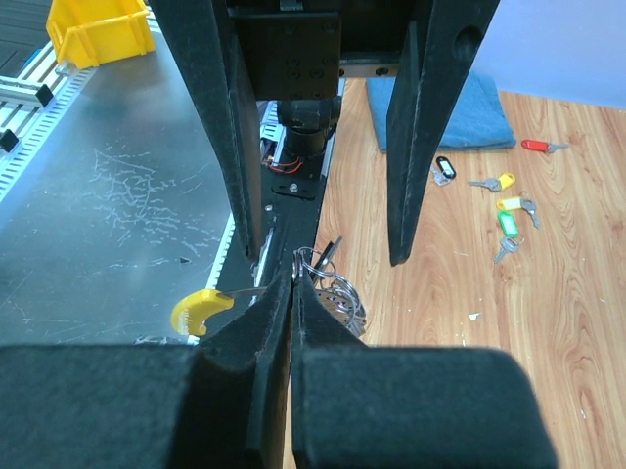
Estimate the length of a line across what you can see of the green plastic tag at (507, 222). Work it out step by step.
True span ≈ 4.5 cm
Endpoints: (504, 211), (513, 238)
Apparent span = √((513 - 504)² + (238 - 211)²) = 28 px
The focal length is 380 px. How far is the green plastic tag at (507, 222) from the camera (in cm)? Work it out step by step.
Depth = focal length · true span / apparent span = 380 · 4.5 / 28 = 61.1 cm
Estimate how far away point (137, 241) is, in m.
0.534
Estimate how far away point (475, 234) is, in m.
0.572
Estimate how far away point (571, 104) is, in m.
0.736
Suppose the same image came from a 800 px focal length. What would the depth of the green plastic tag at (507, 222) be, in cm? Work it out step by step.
Depth = focal length · true span / apparent span = 800 · 4.5 / 28 = 128.6 cm
